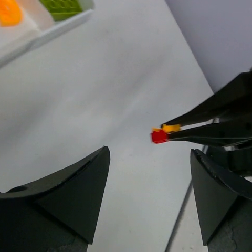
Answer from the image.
### How distant is the joined red brick at (158,135) from the gripper fingertips, in cm?
roughly 7 cm

